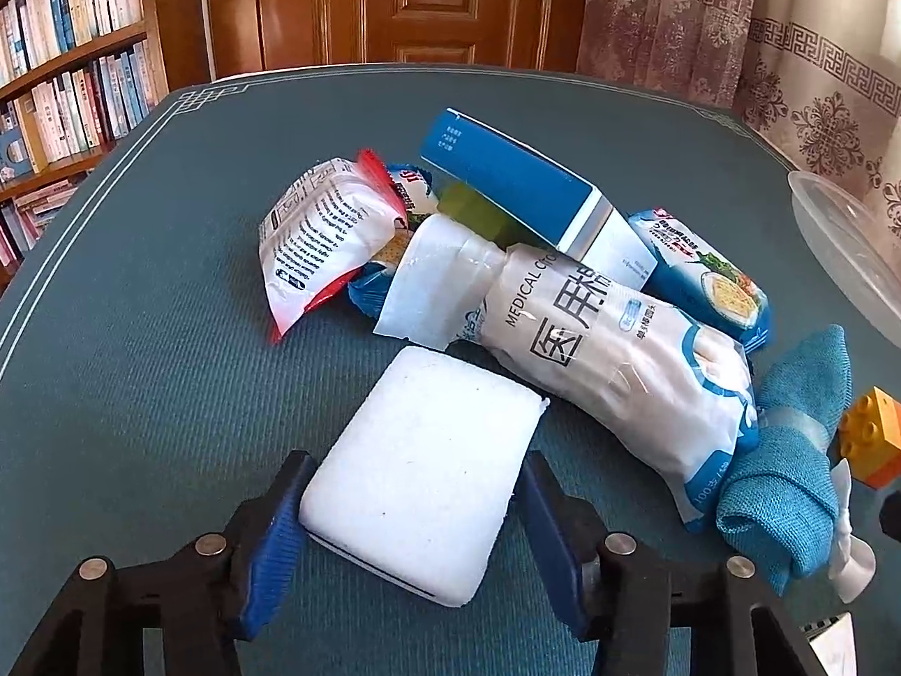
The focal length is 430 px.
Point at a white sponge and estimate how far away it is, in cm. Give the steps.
Position in the image: (410, 495)
Opposite edges: (343, 432), (506, 506)
Apparent size = √((506 - 343)² + (506 - 432)²) = 179 px
Real size ≈ 4.3 cm
Distance from the camera = focal length × real size / apparent size = 430 × 4.3 / 179 = 10.3 cm
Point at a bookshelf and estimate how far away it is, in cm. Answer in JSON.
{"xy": [169, 28], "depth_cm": 53.3}
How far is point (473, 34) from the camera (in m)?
0.77
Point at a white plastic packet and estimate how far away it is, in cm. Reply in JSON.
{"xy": [661, 378], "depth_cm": 10.4}
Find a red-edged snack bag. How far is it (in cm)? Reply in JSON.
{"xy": [340, 211], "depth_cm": 13.5}
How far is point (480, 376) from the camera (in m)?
0.12
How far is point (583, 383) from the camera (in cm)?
11.8
